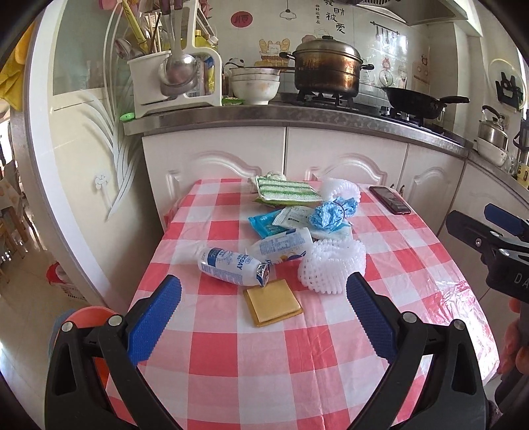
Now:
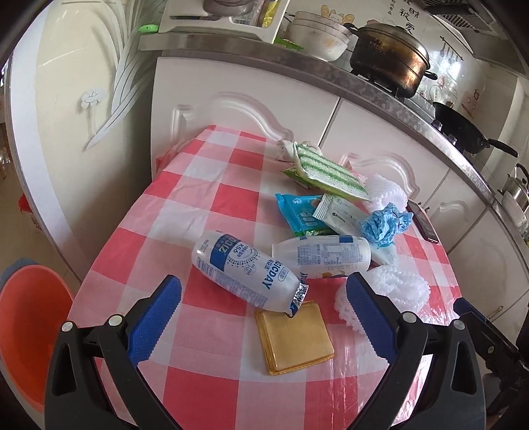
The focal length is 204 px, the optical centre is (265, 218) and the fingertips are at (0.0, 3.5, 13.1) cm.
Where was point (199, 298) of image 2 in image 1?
[208, 289]
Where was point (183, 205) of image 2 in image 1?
[189, 241]
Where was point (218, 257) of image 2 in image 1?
[211, 260]
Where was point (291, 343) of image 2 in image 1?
[268, 304]
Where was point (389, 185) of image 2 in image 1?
[337, 183]
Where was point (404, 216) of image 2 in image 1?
[349, 202]
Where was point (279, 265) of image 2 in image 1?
[246, 256]
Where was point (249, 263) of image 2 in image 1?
[228, 258]
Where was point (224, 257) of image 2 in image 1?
[214, 259]
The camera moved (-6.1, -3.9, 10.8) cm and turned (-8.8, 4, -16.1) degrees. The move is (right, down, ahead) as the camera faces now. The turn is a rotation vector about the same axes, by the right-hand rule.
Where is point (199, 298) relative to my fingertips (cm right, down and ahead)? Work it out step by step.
Same point in image 1: (208, 289)
Lens distortion: small
Corrected for the turn = (208, 289) rotated by (8.8, -4, 16.1) degrees = (182, 237)
Shift in y = 237 - 298 = -61 px
Pixels from centre = 237 - 218 = 19 px
Depth = (focal length × move down - pixels from centre × move ahead) / shift = (204 × (-3.9) - 19 × 10.8) / (-61) = (-795.6 - 205.2) / (-61) = -1000.8 / (-61) = 16.4 cm
Right of the camera ≈ -5.9 cm
Down from the camera ≈ 7.1 cm
From the fingertips = (right, down, depth) - fingertips = (-5.9, 7.1, 16.4) - (0.0, 3.5, 13.1) = (-5.9, 3.6, 3.3) cm
If I closed now, would that point be between the fingertips? no
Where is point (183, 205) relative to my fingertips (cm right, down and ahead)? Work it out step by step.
Same point in image 1: (189, 241)
Lens distortion: small
Corrected for the turn = (189, 241) rotated by (8.8, -4, 16.1) degrees = (173, 185)
Shift in y = 185 - 205 = -20 px
Pixels from centre = 185 - 218 = -33 px
Depth = (focal length × move down - pixels from centre × move ahead) / shift = (204 × (-3.9) - (-33) × 10.8) / (-20) = (-795.6 - (-356.4)) / (-20) = -439.2 / (-20) = 22.0 cm
Right of the camera ≈ -9.4 cm
Down from the camera ≈ -1.5 cm
From the fingertips = (right, down, depth) - fingertips = (-9.4, -1.5, 22.0) - (0.0, 3.5, 13.1) = (-9.4, -5.0, 8.9) cm
If I closed now, would that point be between the fingertips? no
